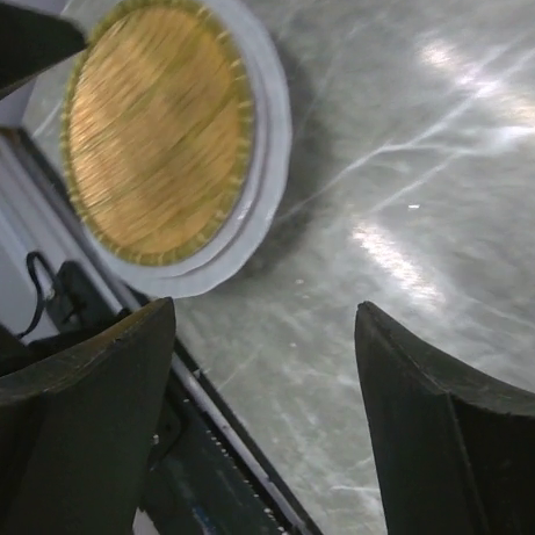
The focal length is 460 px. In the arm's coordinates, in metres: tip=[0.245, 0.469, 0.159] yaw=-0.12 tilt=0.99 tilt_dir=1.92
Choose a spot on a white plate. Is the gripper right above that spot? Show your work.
White plate: at (197, 280)
Going straight down, the gripper lands at: (411, 277)
Gap right in the picture ≈ -0.127 m
Gap up in the picture ≈ -0.004 m
Picture right, in the arm's axes = (cos(yaw), sin(yaw)) = (cos(-0.12), sin(-0.12)) = (0.993, -0.120)
Picture up, in the arm's axes = (-sin(yaw), cos(yaw)) = (0.120, 0.993)
Move = gap right × picture right + gap up × picture up = -0.127 × (0.993, -0.120) + (-0.004) × (0.120, 0.993) = (-0.127, 0.011) m
Target = tip + move = (0.245, 0.469) + (-0.127, 0.011) = (0.118, 0.480) m
Distance to move = √((-0.127)² + 0.011²) = 0.127 m
Lined up (within 0.02 m)? 0.127 ≥ 0.02, so no
